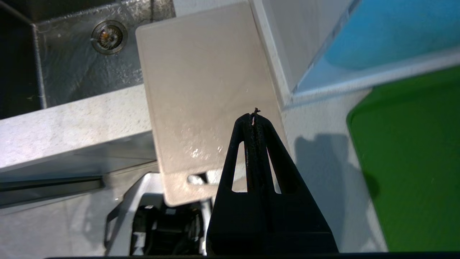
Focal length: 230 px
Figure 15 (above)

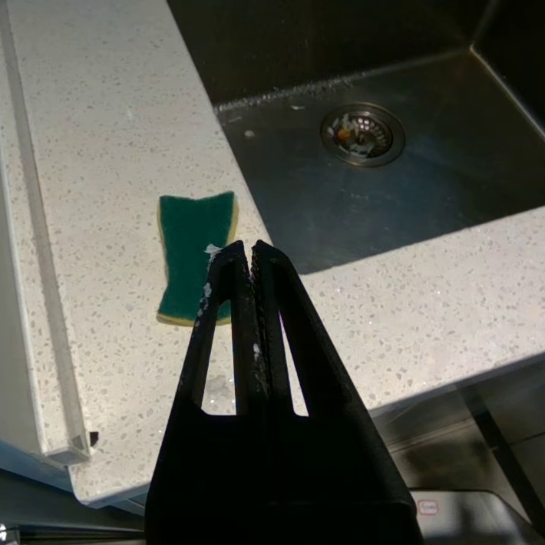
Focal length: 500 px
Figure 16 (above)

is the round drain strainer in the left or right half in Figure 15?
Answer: Left
